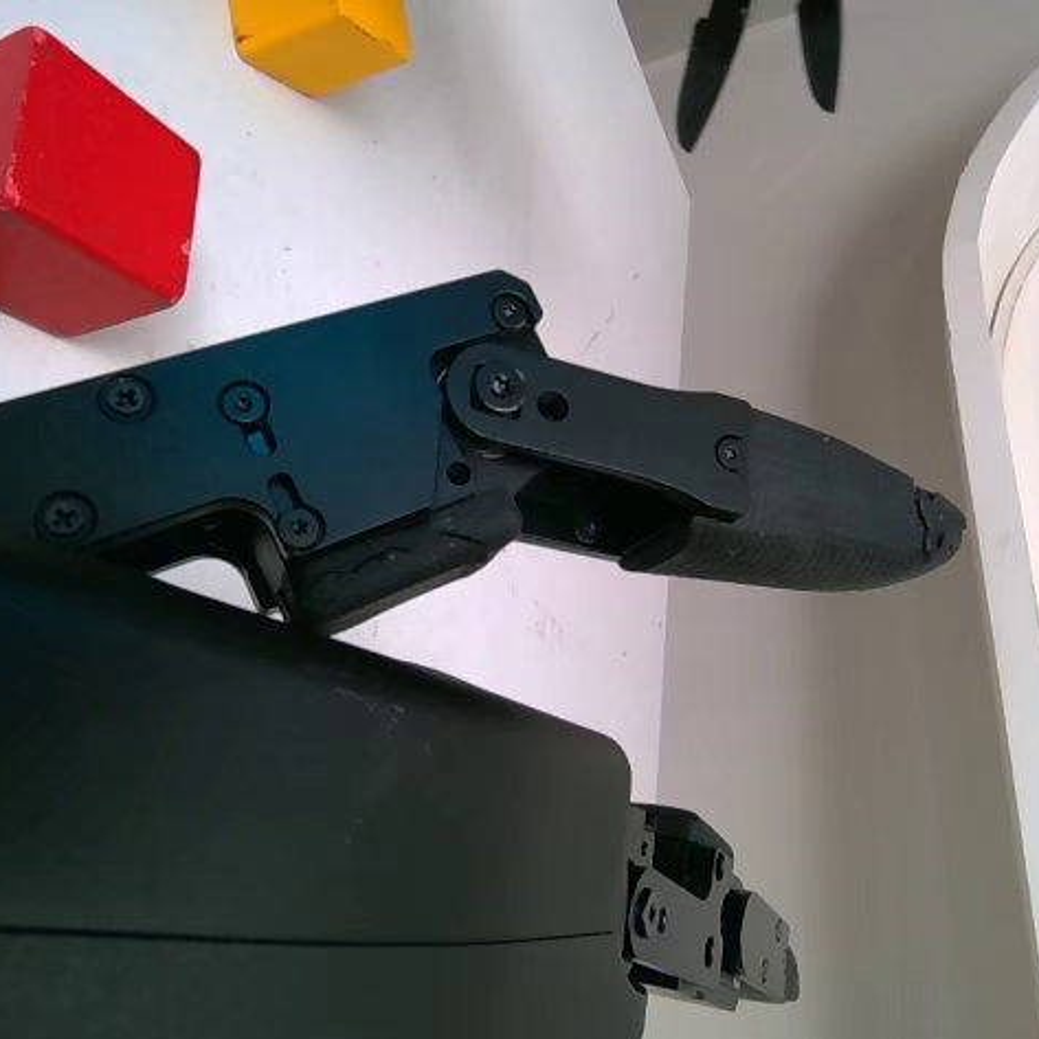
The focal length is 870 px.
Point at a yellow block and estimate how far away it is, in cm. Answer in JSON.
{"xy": [319, 40], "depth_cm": 32.1}
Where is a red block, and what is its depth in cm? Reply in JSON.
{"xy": [42, 185], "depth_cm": 19.1}
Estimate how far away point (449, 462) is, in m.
0.085
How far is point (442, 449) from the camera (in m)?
0.085
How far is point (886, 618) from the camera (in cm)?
78.1
